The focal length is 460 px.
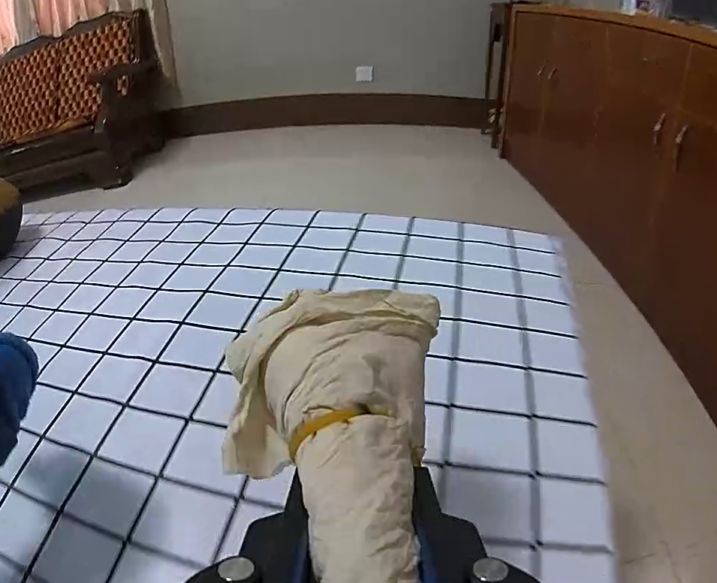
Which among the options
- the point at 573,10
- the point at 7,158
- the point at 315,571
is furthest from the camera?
the point at 7,158

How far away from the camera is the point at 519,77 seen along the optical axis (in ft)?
5.860

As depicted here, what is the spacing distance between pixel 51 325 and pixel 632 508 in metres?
0.858

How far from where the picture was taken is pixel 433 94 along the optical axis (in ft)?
7.925

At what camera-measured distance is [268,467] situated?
0.479 ft

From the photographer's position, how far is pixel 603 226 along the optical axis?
126.3cm

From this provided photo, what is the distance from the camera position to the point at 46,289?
36.0 cm

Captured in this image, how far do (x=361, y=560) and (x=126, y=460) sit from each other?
180mm

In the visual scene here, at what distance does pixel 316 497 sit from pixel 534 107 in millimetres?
1900

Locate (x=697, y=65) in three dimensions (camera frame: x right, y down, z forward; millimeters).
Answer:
(754, -553, 746)

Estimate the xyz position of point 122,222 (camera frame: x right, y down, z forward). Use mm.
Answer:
(-260, -84, 461)

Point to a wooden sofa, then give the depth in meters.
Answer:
(53,92), 1.997 meters

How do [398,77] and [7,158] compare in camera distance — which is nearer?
[7,158]

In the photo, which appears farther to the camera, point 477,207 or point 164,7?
point 164,7

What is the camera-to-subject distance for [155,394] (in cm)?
24.9

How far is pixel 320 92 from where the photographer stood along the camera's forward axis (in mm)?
2395

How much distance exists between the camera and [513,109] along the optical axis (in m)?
1.891

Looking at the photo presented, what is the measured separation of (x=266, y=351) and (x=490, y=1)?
261.8 cm
